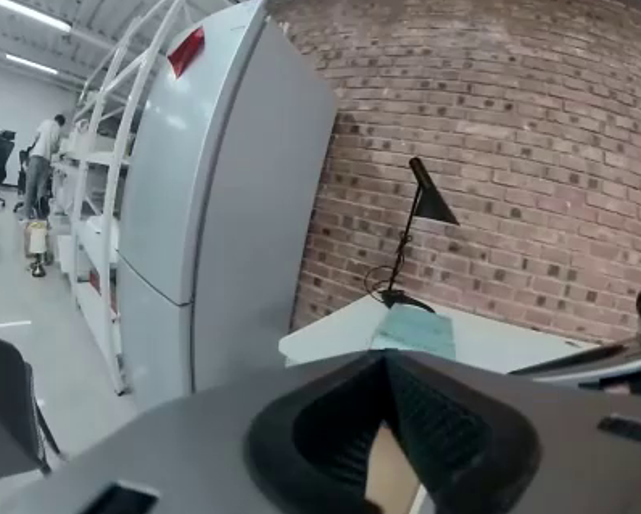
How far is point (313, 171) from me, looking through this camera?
The camera is 93.0 centimeters from point (313, 171).
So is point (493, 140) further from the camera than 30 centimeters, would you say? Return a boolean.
True
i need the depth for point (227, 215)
Around 67.3 centimeters.
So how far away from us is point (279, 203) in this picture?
Approximately 83.2 centimeters.
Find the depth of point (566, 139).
It's 52.6 centimeters away.
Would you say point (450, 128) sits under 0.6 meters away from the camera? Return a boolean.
False
